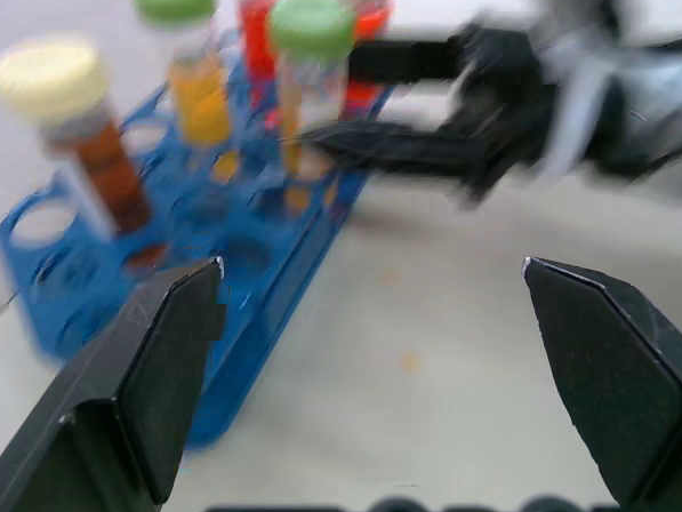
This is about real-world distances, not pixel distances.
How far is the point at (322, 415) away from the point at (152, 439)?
14.2 cm

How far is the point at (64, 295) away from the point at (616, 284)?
19.8 cm

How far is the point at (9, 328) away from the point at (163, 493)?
21.3 cm

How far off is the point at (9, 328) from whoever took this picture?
22.8 cm

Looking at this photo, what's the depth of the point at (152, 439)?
6.6 cm

